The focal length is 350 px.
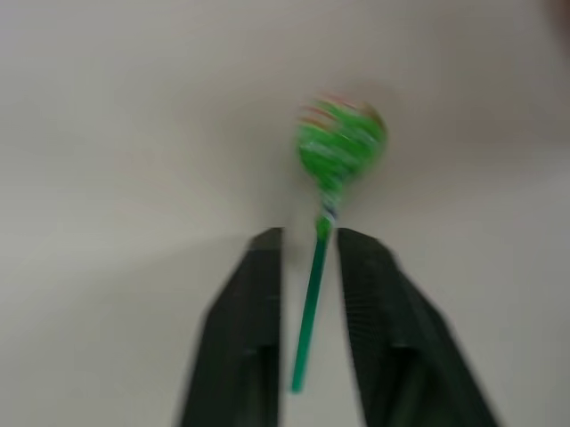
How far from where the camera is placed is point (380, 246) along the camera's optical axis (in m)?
0.083

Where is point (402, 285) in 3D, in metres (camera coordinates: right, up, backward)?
(0.024, -0.015, -0.072)

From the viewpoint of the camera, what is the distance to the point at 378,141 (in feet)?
0.328

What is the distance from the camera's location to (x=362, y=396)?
2.91 inches

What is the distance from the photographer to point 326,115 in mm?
94

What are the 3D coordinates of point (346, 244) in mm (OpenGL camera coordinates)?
(16, -8, -89)

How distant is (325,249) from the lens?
0.104 metres

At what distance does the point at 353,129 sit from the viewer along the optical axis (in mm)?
92

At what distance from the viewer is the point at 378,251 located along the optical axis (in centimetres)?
8.1

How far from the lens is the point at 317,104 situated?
3.81 inches

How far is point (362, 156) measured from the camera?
9.6cm
